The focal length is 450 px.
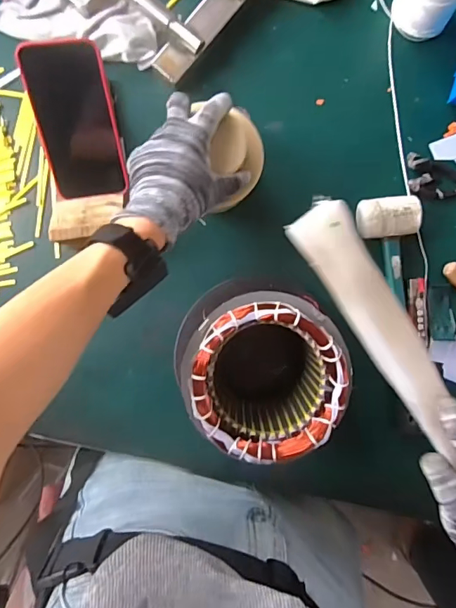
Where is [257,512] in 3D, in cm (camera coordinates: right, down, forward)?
(3.2, 21.4, 48.2)

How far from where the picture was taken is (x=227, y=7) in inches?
20.52

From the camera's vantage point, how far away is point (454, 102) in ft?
1.786

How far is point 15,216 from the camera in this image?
554 millimetres

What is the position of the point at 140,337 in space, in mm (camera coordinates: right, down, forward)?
(-106, 39, 559)

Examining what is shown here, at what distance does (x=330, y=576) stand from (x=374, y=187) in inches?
17.38

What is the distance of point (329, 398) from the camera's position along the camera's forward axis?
0.404 m

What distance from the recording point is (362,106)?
549 millimetres

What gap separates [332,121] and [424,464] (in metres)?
0.423

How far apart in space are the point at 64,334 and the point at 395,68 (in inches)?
20.37

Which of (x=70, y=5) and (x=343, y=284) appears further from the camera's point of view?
(x=70, y=5)

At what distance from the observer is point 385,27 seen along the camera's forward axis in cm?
54.4

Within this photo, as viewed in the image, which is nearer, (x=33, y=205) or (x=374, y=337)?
(x=374, y=337)

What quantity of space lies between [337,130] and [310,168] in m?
0.061

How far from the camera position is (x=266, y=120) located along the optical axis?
554 mm

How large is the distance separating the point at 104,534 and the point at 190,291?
0.910 feet

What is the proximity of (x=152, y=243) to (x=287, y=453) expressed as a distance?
8.29 inches

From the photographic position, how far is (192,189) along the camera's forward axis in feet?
1.307

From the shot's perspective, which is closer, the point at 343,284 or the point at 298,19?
the point at 343,284

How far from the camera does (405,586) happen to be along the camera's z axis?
3.921 ft

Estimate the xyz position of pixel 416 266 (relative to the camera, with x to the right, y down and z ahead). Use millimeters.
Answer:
(238, -48, 551)
